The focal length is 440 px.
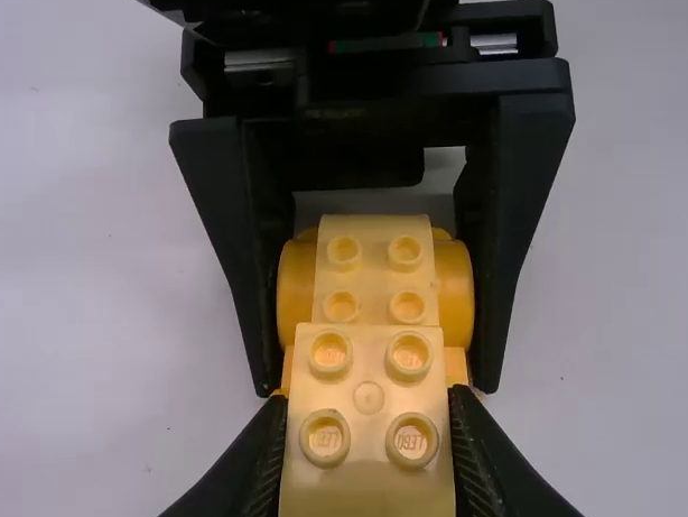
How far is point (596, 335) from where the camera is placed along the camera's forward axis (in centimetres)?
14.3

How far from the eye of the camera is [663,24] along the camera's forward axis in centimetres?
23.0

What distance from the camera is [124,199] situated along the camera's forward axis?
18.4 centimetres

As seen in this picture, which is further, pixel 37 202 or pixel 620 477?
pixel 37 202

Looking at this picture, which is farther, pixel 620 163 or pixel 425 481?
pixel 620 163

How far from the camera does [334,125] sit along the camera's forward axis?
0.383 ft

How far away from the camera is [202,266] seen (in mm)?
165

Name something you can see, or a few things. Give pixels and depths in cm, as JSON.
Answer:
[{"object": "pale yellow block", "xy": [368, 483], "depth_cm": 7.9}]

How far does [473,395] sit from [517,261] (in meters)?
0.040

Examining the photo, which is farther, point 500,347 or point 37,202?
point 37,202

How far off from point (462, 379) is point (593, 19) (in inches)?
9.10

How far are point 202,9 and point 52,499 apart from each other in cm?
13.7

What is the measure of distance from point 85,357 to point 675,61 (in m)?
0.293

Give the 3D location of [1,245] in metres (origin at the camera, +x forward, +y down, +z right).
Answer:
(0.174, -0.005, -0.135)

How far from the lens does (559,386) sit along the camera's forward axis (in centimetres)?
13.5

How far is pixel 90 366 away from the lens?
0.481 feet

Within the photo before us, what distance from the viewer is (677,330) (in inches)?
5.59

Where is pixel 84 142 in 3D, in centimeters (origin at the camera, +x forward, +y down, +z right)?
(20.3, -5.3, -11.9)
